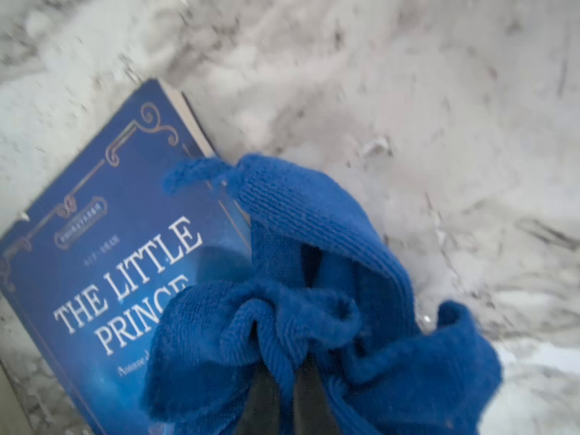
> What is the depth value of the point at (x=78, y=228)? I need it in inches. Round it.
About 5 in
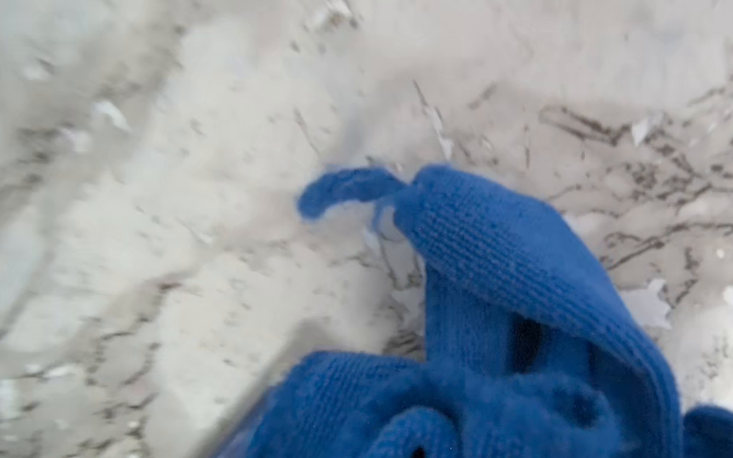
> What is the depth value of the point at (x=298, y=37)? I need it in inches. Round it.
About 5 in
